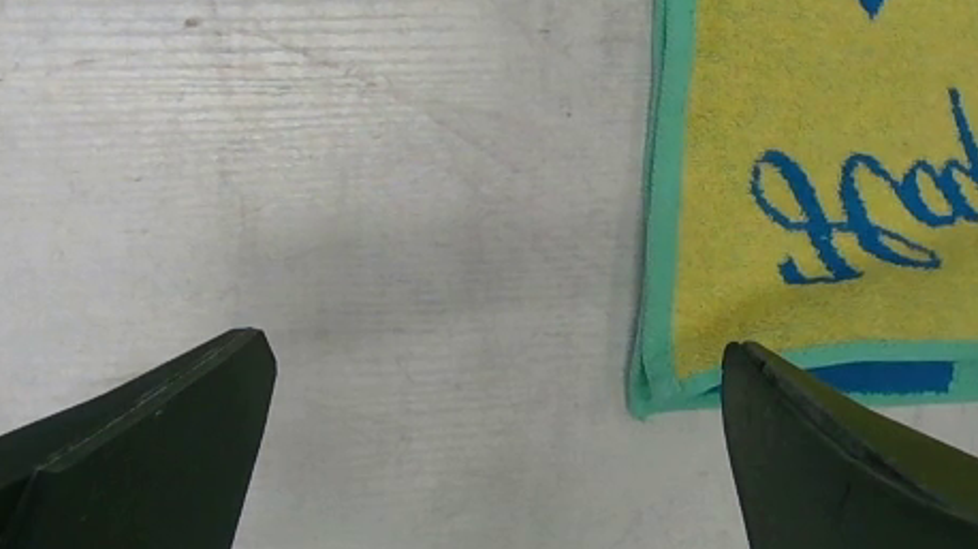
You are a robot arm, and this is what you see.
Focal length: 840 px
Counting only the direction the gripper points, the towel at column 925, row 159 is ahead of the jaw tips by 13 centimeters.
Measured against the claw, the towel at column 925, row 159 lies right.
